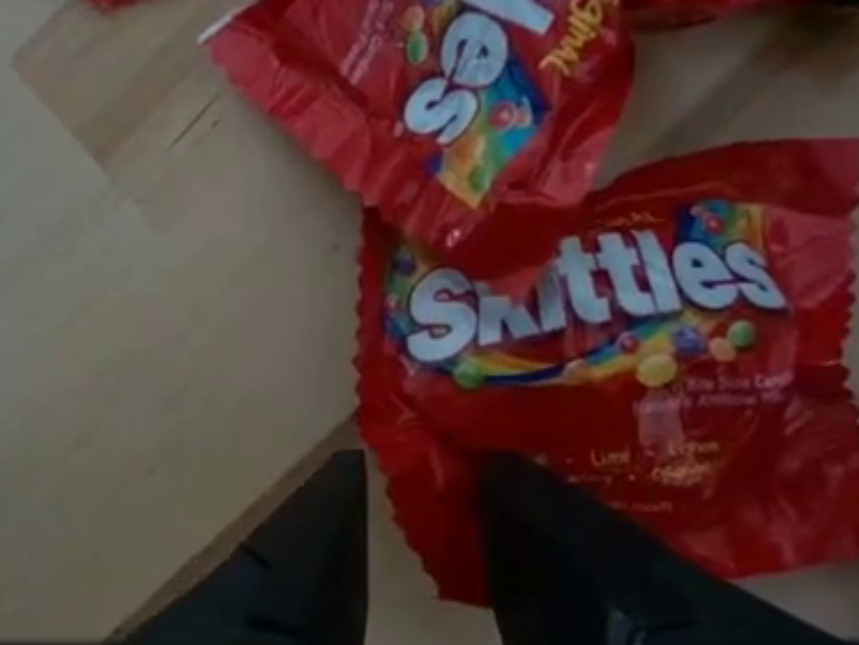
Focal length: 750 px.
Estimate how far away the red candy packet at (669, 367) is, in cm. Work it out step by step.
True size ~ 6.7 cm
Endpoints: (360, 398), (841, 350)
Size in pixels = sqrt((841 - 360)**2 + (398 - 350)**2) = 483 px
Depth = focal length * true size / size in pixels = 750 * 6.7 / 483 = 10.4 cm
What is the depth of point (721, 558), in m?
0.102
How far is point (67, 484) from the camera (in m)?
0.134
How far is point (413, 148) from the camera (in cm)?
9.9
